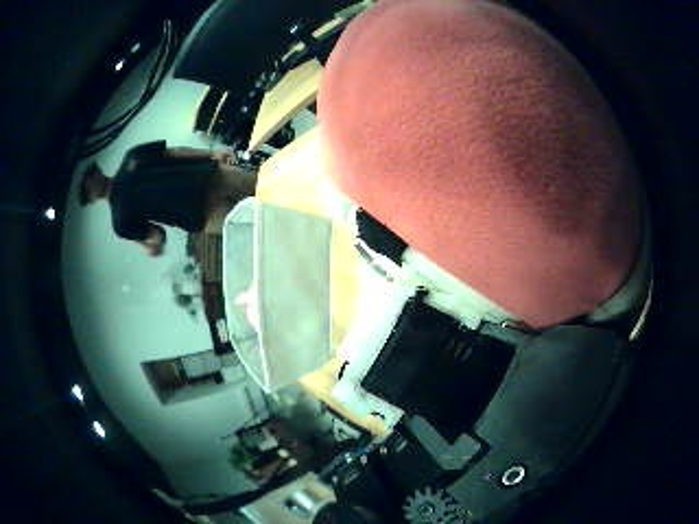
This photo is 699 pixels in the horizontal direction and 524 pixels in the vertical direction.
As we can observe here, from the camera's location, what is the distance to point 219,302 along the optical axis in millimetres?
1811

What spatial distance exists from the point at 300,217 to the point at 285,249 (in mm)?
62

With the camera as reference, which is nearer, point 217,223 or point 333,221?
point 333,221

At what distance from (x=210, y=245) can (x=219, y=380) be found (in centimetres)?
247.1

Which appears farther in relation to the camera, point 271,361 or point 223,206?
point 223,206

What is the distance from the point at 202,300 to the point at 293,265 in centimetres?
246.1

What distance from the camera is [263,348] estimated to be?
207 millimetres

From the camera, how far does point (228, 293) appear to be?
1.145ft

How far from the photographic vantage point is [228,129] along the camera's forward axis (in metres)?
1.616

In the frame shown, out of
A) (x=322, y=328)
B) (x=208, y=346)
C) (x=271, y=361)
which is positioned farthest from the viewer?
(x=208, y=346)

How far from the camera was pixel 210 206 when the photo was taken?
24.51 inches

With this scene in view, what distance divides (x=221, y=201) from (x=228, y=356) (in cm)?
262.9

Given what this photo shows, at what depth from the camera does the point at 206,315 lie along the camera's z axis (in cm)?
165.9

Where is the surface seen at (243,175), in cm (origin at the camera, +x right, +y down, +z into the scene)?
(-54.4, -42.8, 70.5)

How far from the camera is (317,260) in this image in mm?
296

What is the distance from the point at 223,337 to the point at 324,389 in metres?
2.434

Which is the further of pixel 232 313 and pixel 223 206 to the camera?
pixel 223 206

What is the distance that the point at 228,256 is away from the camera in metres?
0.347

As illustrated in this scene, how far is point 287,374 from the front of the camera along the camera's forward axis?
0.243 m

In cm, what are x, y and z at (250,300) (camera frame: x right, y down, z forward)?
(-24.1, 10.4, 35.9)

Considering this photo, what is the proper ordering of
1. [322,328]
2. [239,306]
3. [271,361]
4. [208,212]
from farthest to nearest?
[208,212] → [239,306] → [322,328] → [271,361]

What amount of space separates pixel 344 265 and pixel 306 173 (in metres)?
0.262

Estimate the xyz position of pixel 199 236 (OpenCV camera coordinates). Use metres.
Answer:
(-1.827, -0.259, 1.567)
